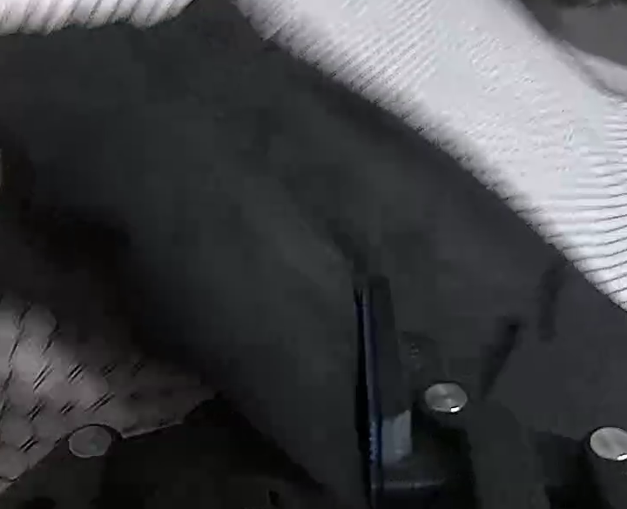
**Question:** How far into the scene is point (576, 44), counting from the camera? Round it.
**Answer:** It's about 50 centimetres away.

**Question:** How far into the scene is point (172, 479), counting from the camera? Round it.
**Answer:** It's about 7 centimetres away.

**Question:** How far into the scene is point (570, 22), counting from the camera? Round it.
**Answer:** It's about 48 centimetres away.

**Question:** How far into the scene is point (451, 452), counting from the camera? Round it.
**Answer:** It's about 8 centimetres away.

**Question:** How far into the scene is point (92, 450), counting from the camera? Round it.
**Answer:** It's about 8 centimetres away.

